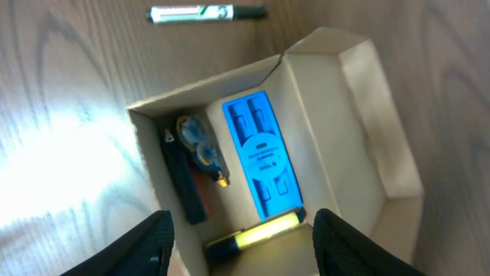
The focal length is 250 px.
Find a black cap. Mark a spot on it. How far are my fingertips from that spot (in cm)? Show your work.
Where the fingertips would meet: pixel (242, 228), depth ≈ 9.5 cm
Black cap: pixel (243, 12), depth ≈ 29.4 cm
Ahead = object depth − fingertip depth = 29.4 − 9.5 = 19.9 cm
Right of the fingertips ≈ 0.2 cm
Down from the fingertips ≈ -18.3 cm
Straight-line distance = √(ahead² + right² + down²) = √(19.9² + 0.2² + (-18.3)²) = 27.0 cm
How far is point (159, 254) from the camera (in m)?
0.083
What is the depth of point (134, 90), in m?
0.289
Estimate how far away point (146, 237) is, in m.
0.072
